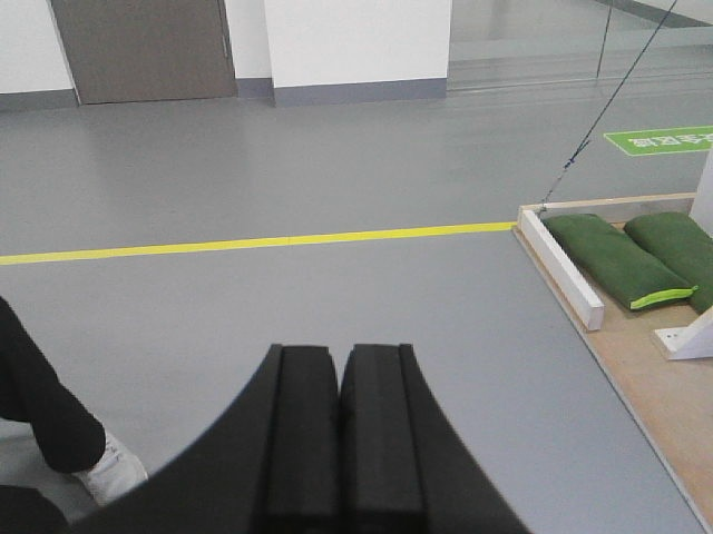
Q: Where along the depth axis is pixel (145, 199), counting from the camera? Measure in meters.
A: 2.2 meters.
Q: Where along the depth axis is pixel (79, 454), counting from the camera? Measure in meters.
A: 1.0 meters.
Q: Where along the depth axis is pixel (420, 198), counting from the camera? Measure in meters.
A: 2.1 meters.
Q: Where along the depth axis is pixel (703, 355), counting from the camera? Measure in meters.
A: 1.3 meters.
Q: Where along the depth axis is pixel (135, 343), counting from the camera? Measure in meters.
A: 1.5 meters.
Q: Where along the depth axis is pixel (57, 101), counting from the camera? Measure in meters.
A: 3.3 meters.
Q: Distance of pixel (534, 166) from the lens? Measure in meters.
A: 2.3 meters.
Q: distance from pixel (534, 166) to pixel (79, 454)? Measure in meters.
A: 1.9 meters.
